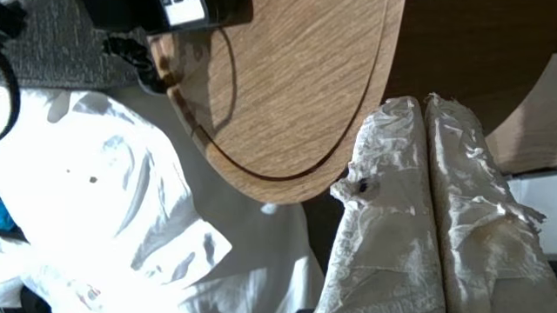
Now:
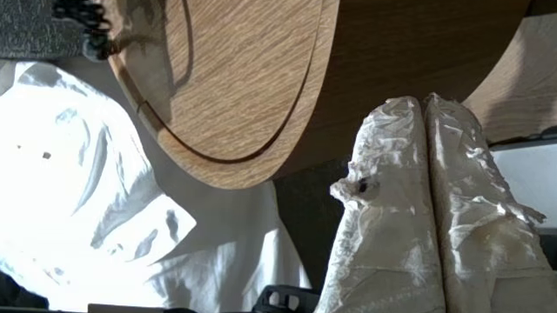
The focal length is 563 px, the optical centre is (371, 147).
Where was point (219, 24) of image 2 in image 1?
[280, 53]
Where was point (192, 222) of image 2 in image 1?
[228, 246]
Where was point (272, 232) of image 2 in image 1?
[302, 259]
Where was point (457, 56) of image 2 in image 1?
[495, 82]
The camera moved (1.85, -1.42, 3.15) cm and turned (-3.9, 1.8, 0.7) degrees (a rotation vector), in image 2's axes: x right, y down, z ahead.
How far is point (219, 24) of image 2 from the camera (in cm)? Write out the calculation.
In image 1: (280, 53)
Lens distortion: small
Corrected for the turn = (280, 53) rotated by (3.9, -1.8, -0.7) degrees = (259, 14)
Disparity in x = 259 - 219 = 40 px
Pixels from centre = 259 - 371 = -112 px
Depth = (focal length · move right - pixels from centre · move ahead) / disparity = (563 · 1.85 - (-112) · 3.15) / 40 = (1041.55 - (-352.8)) / 40 = 1394.35 / 40 = 34.9 cm
